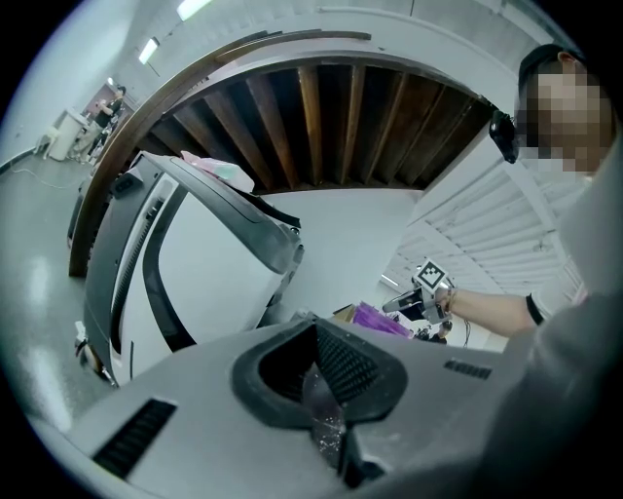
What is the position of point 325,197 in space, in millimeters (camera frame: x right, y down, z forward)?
(143, -568, 1590)

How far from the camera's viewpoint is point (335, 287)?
144.9cm

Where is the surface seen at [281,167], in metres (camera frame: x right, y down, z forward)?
(-0.289, -0.754, 1.251)

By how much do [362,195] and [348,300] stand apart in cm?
116.7

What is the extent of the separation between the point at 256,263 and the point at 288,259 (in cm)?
15.1

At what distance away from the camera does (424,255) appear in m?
2.926

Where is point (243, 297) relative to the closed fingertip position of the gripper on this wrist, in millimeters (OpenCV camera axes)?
(-165, 60, 197)

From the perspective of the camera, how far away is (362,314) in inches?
13.34

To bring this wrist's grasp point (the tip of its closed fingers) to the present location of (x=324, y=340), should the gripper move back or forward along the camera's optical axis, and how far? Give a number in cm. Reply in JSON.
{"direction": "back", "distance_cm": 1.8}

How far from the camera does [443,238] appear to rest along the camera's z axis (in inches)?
81.96

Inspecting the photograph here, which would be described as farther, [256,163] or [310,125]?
[256,163]

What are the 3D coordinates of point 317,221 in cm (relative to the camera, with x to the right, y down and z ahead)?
(5.4, -28.2, 155.4)

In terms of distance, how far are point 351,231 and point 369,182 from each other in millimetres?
621

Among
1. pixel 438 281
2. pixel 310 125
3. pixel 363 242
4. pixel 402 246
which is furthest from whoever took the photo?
pixel 402 246

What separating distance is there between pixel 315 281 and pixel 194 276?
1269 millimetres

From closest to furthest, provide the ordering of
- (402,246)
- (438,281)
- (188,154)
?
(438,281)
(188,154)
(402,246)

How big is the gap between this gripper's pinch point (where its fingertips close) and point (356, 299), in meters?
1.496

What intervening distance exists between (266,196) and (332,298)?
1380mm

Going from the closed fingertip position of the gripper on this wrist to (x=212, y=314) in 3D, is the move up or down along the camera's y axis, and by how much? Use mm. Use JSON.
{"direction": "down", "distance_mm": 95}

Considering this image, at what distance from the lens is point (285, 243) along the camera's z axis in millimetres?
394

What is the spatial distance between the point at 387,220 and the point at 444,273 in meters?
1.420

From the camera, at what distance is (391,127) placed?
2.886 feet

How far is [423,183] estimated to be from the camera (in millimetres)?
1473

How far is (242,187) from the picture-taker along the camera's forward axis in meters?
0.485

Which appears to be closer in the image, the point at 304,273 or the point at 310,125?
the point at 310,125

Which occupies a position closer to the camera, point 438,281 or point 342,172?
point 438,281

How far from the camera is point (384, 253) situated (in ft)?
4.973
